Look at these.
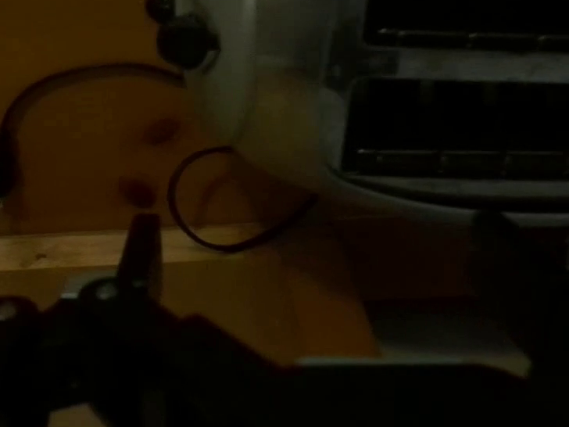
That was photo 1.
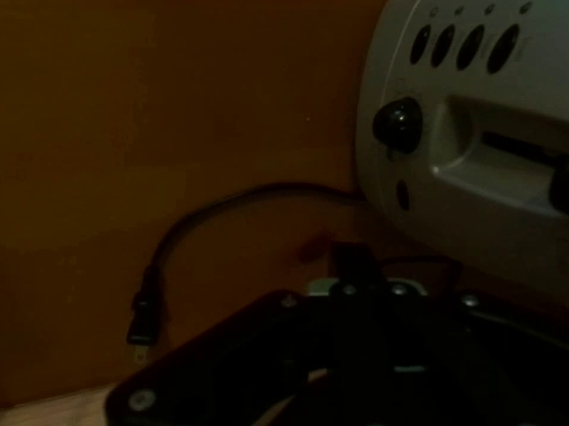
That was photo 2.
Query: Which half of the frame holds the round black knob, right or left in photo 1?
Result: left
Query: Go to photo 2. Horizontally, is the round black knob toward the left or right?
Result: right
